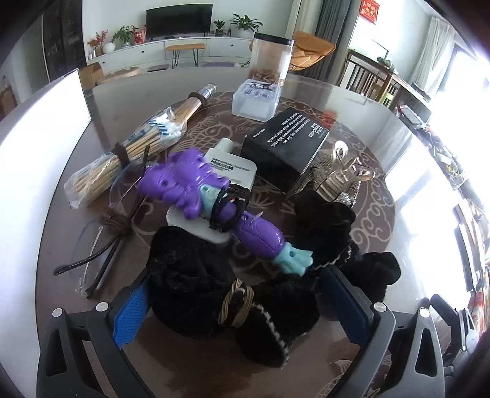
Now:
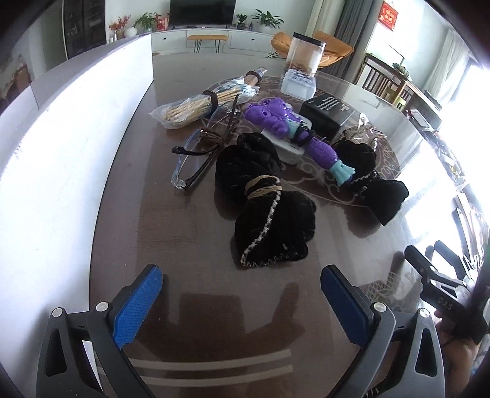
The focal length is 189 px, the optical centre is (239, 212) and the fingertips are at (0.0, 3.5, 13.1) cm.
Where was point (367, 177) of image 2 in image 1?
[334, 262]
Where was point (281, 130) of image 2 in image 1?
[189, 210]
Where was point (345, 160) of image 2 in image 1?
[303, 231]
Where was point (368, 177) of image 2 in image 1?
[336, 262]
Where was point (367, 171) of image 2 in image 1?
[336, 253]
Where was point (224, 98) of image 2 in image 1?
[138, 151]
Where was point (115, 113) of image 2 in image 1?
[31, 195]
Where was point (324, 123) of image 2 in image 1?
[279, 166]
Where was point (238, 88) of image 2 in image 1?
[155, 132]
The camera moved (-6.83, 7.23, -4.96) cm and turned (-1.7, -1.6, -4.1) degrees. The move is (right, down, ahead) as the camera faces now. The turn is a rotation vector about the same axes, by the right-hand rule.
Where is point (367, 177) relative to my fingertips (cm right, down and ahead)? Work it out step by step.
In image 1: (334, 262)
Lens distortion: too large to triangulate
Estimated depth ~ 15.6 cm
Right of the camera ~ 12.8 cm
Down from the camera ~ -3.6 cm
Offset = (right, down, depth) - fingertips = (12.8, -3.6, 15.6) - (0.0, 3.5, 13.1) = (12.8, -7.1, 2.5) cm
Would the fingertips close on that exact spot? no
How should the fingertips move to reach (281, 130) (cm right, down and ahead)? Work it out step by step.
In image 1: (189, 210)
Lens distortion: small
Without the rotation = (189, 210) rotated by (1.7, 1.6, 4.1) degrees = (195, 201)
Disparity in x = 195 - 281 = -86 px
Pixels from centre = 195 - 239 = -44 px
Depth = (focal length * move right - pixels from centre * move ahead) / disparity = (189 * (-6.83) - (-44) * (-4.96)) / (-86) = (-1290.87 - 218.24) / (-86) = -1509.11 / (-86) = 17.5 cm
Right of the camera ~ 4.3 cm
Down from the camera ~ -8.4 cm
Offset = (right, down, depth) - fingertips = (4.3, -8.4, 17.5) - (0.0, 3.5, 13.1) = (4.3, -11.9, 4.4) cm
Would the fingertips close on that exact spot? no
